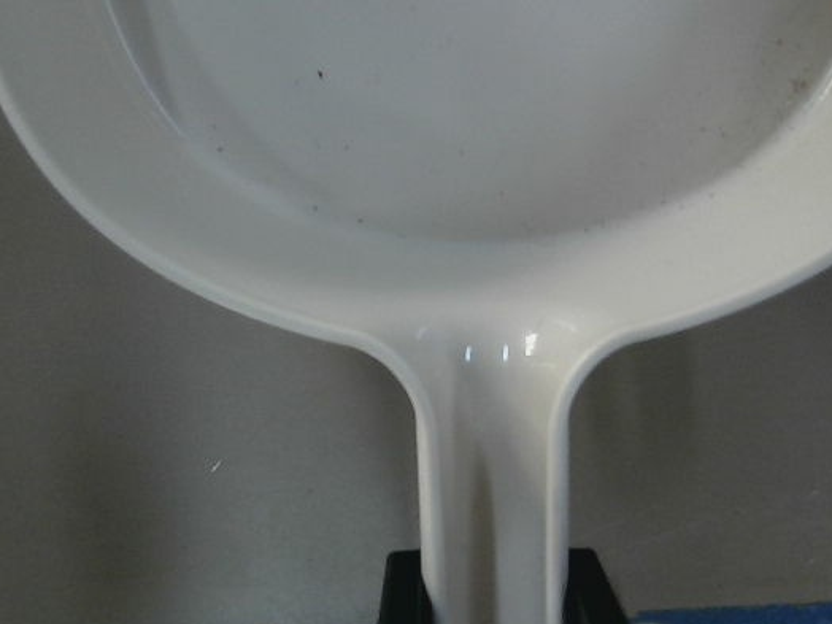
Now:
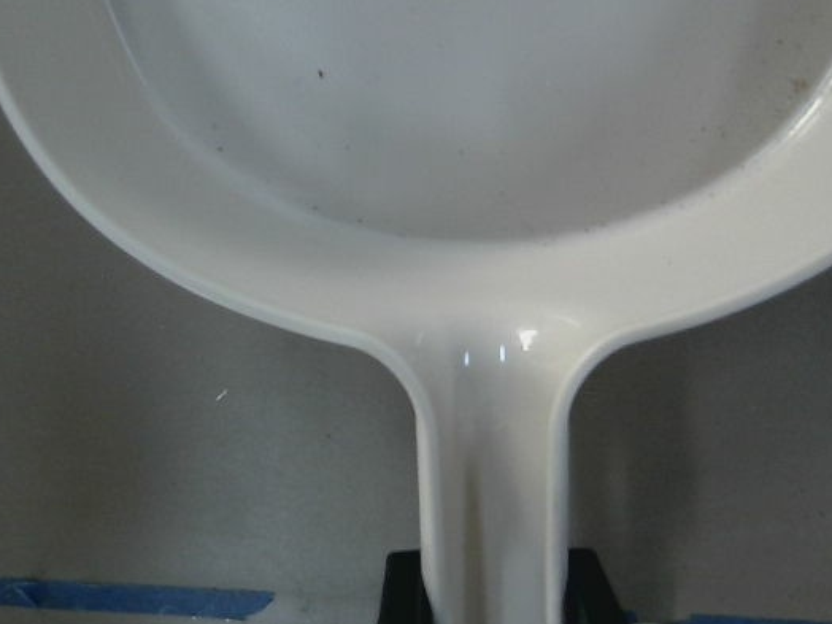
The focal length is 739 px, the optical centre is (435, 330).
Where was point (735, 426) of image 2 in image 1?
[654, 443]
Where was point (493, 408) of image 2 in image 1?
moved
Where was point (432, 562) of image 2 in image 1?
moved
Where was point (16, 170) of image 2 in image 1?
[28, 295]
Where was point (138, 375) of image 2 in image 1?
[146, 456]
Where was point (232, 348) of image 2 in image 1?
[222, 424]
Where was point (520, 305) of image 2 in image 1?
moved
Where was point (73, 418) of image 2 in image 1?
[94, 498]
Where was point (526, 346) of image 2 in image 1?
moved
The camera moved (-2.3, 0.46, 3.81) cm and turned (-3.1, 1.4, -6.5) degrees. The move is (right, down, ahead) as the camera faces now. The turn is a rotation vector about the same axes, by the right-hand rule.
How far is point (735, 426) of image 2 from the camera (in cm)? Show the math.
In image 1: (654, 443)
Lens distortion: small
Corrected for the turn = (654, 443) rotated by (3.1, -1.4, 6.5) degrees = (621, 424)
Disparity in x = 621 - 735 = -114 px
Pixels from centre = 621 - 435 = 186 px
Depth = (focal length * move right - pixels from centre * move ahead) / disparity = (739 * (-2.3) - 186 * 3.81) / (-114) = (-1699.7 - 708.66) / (-114) = -2408.36 / (-114) = 21.1 cm
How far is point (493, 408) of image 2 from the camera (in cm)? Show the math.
In image 1: it moved, so can't triangulate
Depth ~ 15.1 cm
